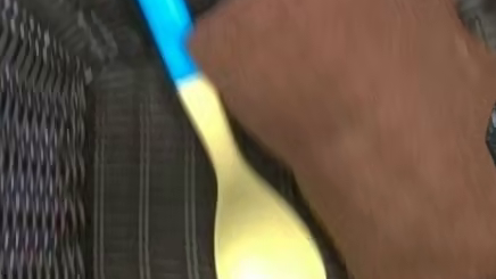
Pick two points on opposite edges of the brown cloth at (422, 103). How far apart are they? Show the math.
True size ≈ 7.9 cm
Edges: (302, 190), (493, 53)
Size in pixels = √((493 − 302)² + (190 − 53)²) = 235 px
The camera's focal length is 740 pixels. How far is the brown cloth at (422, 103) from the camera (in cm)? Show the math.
Depth = focal length × true size ÷ size in pixels = 740 × 7.9 ÷ 235 = 24.9 cm
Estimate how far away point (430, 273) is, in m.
0.25
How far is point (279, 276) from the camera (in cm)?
28.2
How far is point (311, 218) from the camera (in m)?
0.30
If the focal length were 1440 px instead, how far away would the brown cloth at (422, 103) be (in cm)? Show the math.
Depth = focal length × true size ÷ size in pixels = 1440 × 7.9 ÷ 235 = 48.4 cm
